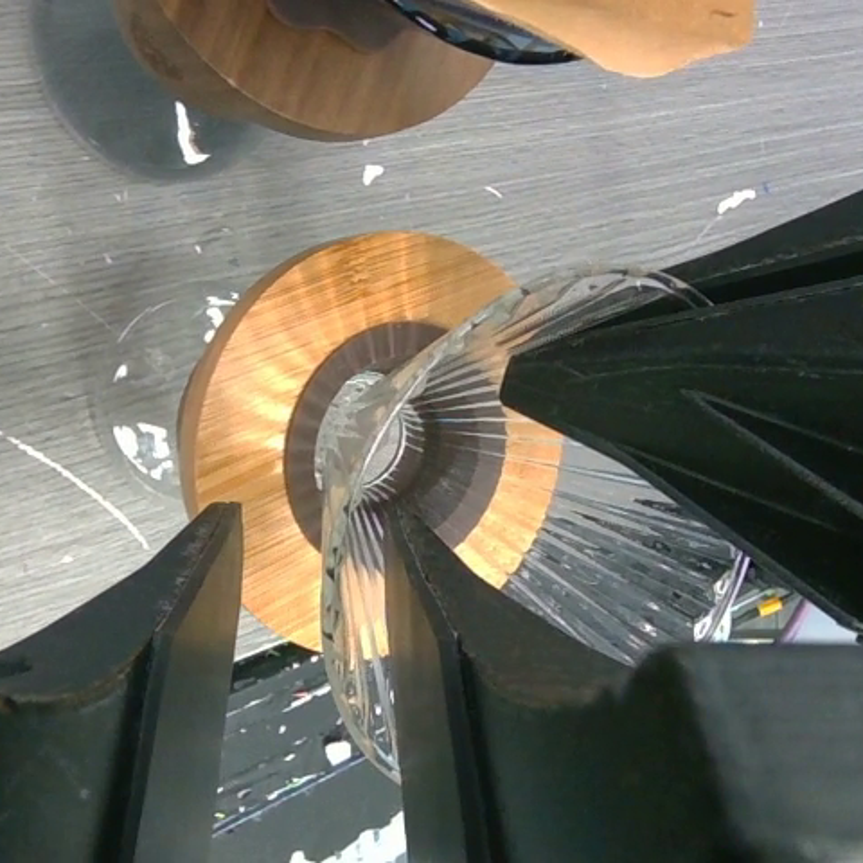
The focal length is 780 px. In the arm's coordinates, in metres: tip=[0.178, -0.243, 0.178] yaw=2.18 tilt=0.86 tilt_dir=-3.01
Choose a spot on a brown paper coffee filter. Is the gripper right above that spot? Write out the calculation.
Brown paper coffee filter: pixel (644, 36)
Spot straight below the gripper: (257, 506)
Gap right in the image ≈ 0.024 m
Gap up in the image ≈ 0.077 m
Image right, in the arm's axes = (cos(yaw), sin(yaw)) = (cos(2.18), sin(2.18)) = (-0.572, 0.820)
Image up, in the arm's axes = (-sin(yaw), cos(yaw)) = (-0.820, -0.572)
Move = gap right × image right + gap up × image up = 0.024 × (-0.572, 0.820) + 0.077 × (-0.820, -0.572) = (-0.077, -0.024) m
New position = tip + move = (0.178, -0.243) + (-0.077, -0.024) = (0.101, -0.267) m
Length of the move = √((-0.077)² + (-0.024)²) = 0.081 m
Lined up (within 0.02 m)? 0.081 ≥ 0.02, so no
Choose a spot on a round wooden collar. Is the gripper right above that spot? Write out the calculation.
Round wooden collar: pixel (347, 310)
Spot straight below the gripper: (257, 506)
Gap right in the image ≈ 0.020 m
Gap up in the image ≈ 0.042 m
Image right, in the arm's axes = (cos(yaw), sin(yaw)) = (cos(2.18), sin(2.18)) = (-0.572, 0.820)
Image up, in the arm's axes = (-sin(yaw), cos(yaw)) = (-0.820, -0.572)
Move = gap right × image right + gap up × image up = 0.020 × (-0.572, 0.820) + 0.042 × (-0.820, -0.572) = (-0.046, -0.008) m
New position = tip + move = (0.178, -0.243) + (-0.046, -0.008) = (0.132, -0.251) m
Length of the move = √((-0.046)² + (-0.008)²) = 0.047 m
Lined up (within 0.02 m)? 0.047 ≥ 0.02, so no
